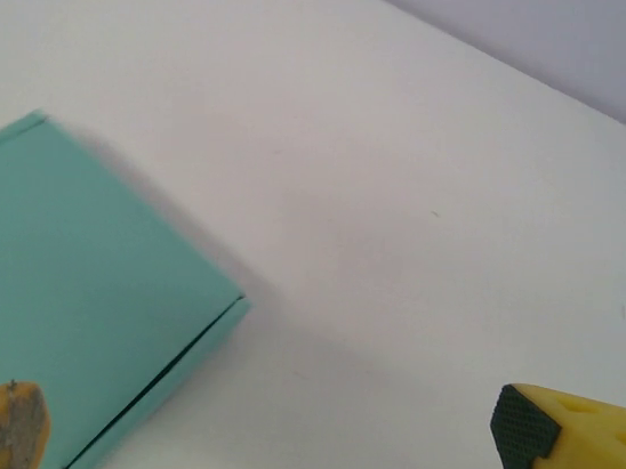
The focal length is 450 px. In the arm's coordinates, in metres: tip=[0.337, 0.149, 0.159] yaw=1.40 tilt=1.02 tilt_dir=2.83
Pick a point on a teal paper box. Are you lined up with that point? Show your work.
Teal paper box: at (41, 275)
Going straight down, the gripper lands at: (204, 466)
Gap right in the picture ≈ -0.081 m
Gap up in the picture ≈ 0.071 m
Picture right, in the arm's axes = (cos(yaw), sin(yaw)) = (cos(1.40), sin(1.40)) = (0.170, 0.985)
Picture up, in the arm's axes = (-sin(yaw), cos(yaw)) = (-0.985, 0.170)
Move = gap right · picture right + gap up · picture up = -0.081 · (0.170, 0.985) + 0.071 · (-0.985, 0.170) = (-0.084, -0.068) m
Goal = tip + move = (0.337, 0.149) + (-0.084, -0.068) = (0.253, 0.081) m
Length of the move = √((-0.084)² + (-0.068)²) = 0.108 m
Lined up (within 0.02 m)? 0.108 ≥ 0.02, so no
